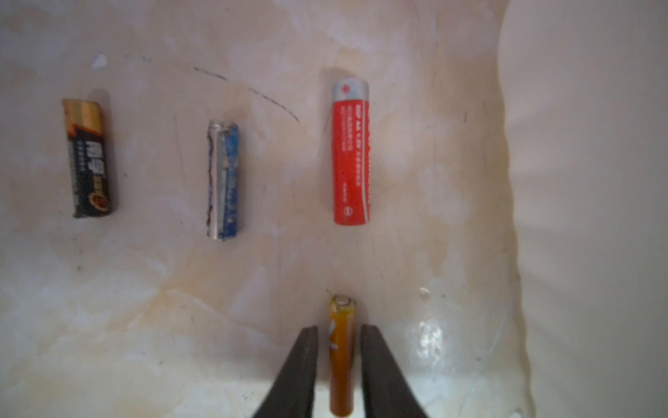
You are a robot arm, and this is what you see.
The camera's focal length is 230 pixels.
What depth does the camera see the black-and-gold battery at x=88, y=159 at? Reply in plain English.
Estimated at 9 centimeters.
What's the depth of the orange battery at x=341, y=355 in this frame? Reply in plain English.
I'd say 9 centimeters.
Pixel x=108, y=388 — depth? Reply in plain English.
Maybe 11 centimeters.
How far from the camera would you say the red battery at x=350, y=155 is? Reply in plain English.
It's 8 centimeters away.
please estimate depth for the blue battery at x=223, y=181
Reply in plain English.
9 centimeters, roughly.
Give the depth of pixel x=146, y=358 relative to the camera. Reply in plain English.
About 10 centimeters.
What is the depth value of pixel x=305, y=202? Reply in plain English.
The depth is 10 centimeters.
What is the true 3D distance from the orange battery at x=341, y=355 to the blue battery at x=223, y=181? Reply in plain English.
About 8 centimeters, straight-line.
